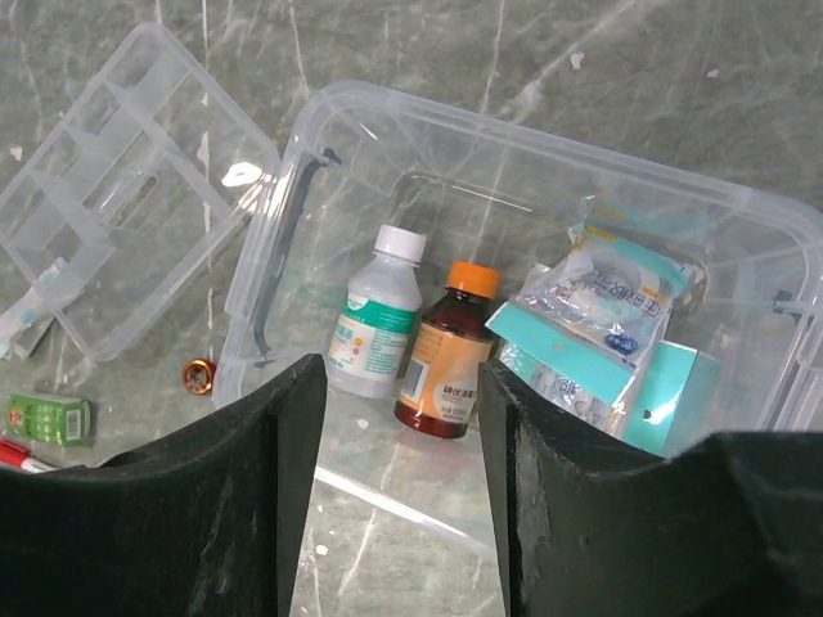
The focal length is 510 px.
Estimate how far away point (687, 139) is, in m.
0.29
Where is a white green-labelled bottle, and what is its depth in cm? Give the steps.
Location: (376, 321)
Edge pixels: (354, 392), (404, 230)
Span in the image = sqrt((404 - 354)**2 + (392 - 230)**2) = 170 px
Physical span ~ 9.8 cm
Depth = focal length * physical span / span in the image = 510 * 9.8 / 170 = 29.4 cm
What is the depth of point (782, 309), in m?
0.18
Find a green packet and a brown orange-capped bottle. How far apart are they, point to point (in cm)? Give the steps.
Green packet: at (49, 418), depth ~ 37.5 cm
Brown orange-capped bottle: at (439, 392), depth ~ 28.0 cm
Gap across the image ~ 29.1 cm
Depth gap = 37.5 - 28.0 = 9.5 cm
Distance = sqrt(gap across the image**2 + depth gap**2) = sqrt(29.1**2 + 9.5**2) = 30.6 cm
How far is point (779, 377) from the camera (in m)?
0.18
